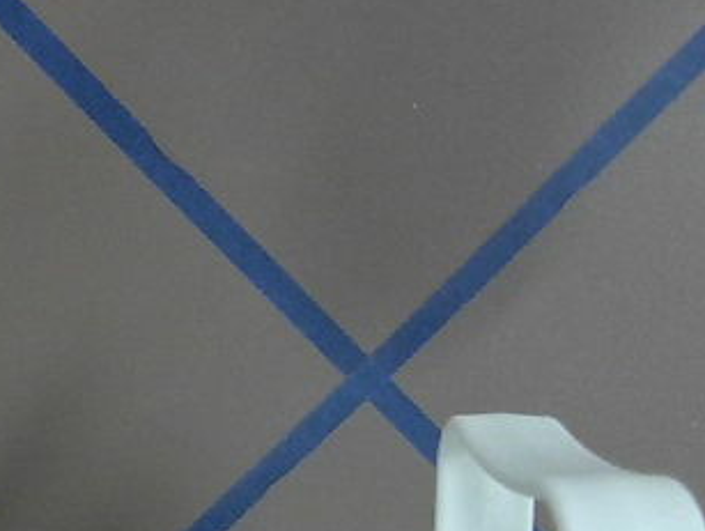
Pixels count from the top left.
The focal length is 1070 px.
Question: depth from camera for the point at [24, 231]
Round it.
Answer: Roughly 33 centimetres.

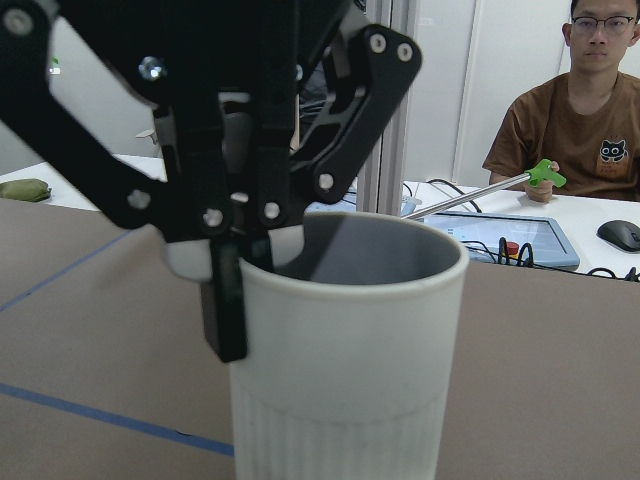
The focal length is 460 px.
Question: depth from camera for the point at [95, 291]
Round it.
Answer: Roughly 58 centimetres.

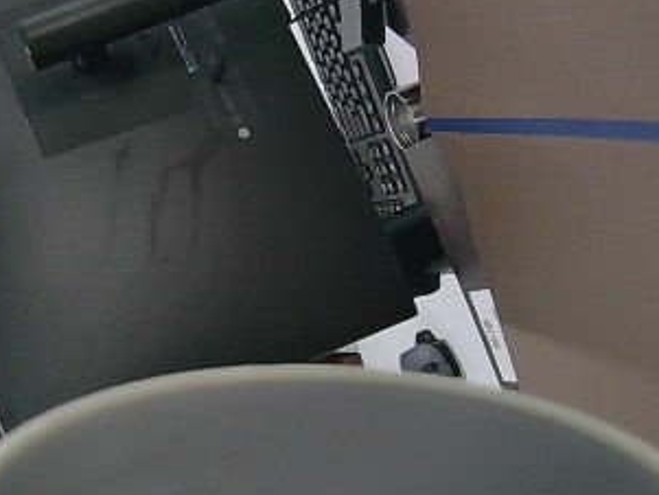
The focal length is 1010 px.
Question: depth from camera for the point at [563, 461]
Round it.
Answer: Roughly 15 centimetres.

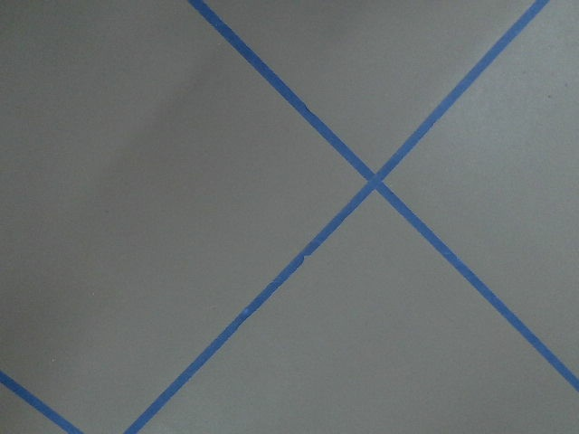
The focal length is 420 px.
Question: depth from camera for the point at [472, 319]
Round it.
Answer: Roughly 45 centimetres.

